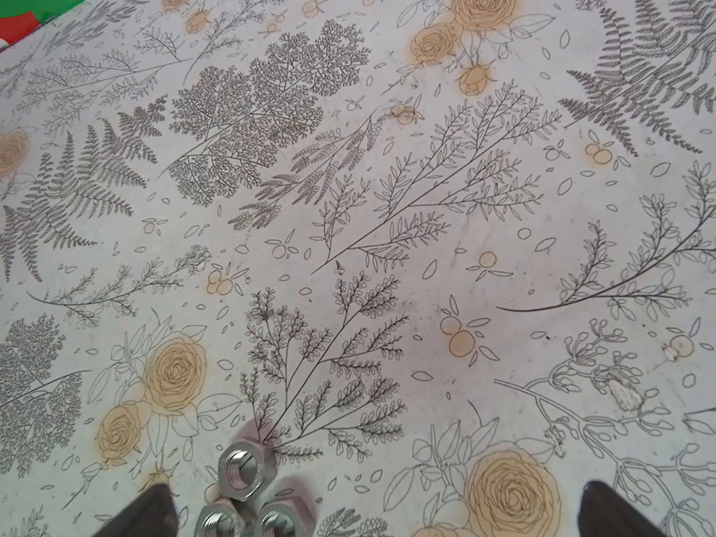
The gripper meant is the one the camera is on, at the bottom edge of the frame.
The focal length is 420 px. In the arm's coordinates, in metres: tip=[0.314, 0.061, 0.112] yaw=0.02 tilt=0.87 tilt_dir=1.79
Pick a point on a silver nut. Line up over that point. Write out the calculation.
Silver nut: pixel (283, 529)
Where the gripper would land: (430, 484)
Gap right in the image ≈ -0.068 m
Gap up in the image ≈ -0.019 m
Image right, in the arm's axes = (cos(yaw), sin(yaw)) = (cos(0.02), sin(0.02)) = (1.000, 0.020)
Image up, in the arm's axes = (-sin(yaw), cos(yaw)) = (-0.020, 1.000)
Move = gap right * image right + gap up * image up = -0.068 * (1.000, 0.020) + (-0.019) * (-0.020, 1.000) = (-0.068, -0.020) m
New position = tip + move = (0.314, 0.061) + (-0.068, -0.020) = (0.246, 0.041) m
Distance to move = sqrt((-0.068)^2 + (-0.020)^2) = 0.071 m
Lined up to begin with (within 0.02 m)? 0.071 >= 0.02, so no
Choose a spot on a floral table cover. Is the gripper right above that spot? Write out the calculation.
Floral table cover: pixel (452, 200)
Where the gripper would land: (430, 484)
Gap right in the image ≈ 0.018 m
Gap up in the image ≈ 0.134 m
Image right, in the arm's axes = (cos(yaw), sin(yaw)) = (cos(0.02), sin(0.02)) = (1.000, 0.020)
Image up, in the arm's axes = (-sin(yaw), cos(yaw)) = (-0.020, 1.000)
Move = gap right * image right + gap up * image up = 0.018 * (1.000, 0.020) + 0.134 * (-0.020, 1.000) = (0.015, 0.134) m
New position = tip + move = (0.314, 0.061) + (0.015, 0.134) = (0.329, 0.195) m
Distance to move = sqrt(0.015^2 + 0.134^2) = 0.135 m
Lined up (within 0.02 m)? 0.135 >= 0.02, so no
